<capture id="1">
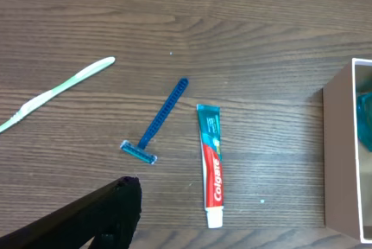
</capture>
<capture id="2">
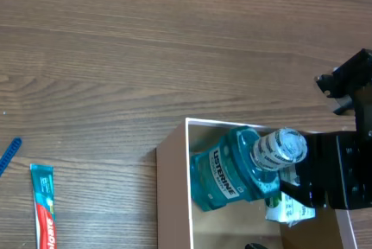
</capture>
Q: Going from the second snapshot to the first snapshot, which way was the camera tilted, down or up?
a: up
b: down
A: b
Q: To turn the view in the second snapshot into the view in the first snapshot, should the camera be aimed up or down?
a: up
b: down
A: b
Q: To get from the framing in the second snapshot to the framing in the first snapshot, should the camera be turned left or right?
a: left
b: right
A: a
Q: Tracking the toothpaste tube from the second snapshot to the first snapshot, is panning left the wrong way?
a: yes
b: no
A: a
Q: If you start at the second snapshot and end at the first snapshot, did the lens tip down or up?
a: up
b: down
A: b
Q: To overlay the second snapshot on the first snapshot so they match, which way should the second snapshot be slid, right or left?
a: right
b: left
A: a
